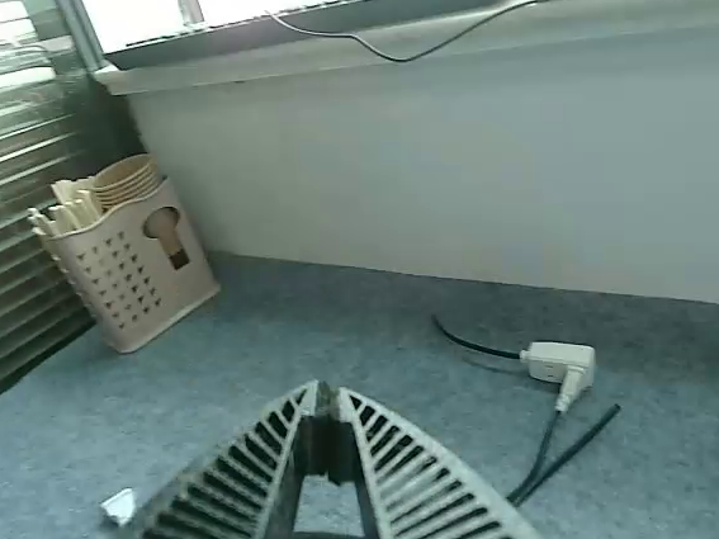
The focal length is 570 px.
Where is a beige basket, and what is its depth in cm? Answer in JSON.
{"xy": [126, 251], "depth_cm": 63.1}
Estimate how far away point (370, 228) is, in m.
0.657
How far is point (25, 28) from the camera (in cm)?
68.4
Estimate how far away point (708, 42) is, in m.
0.386
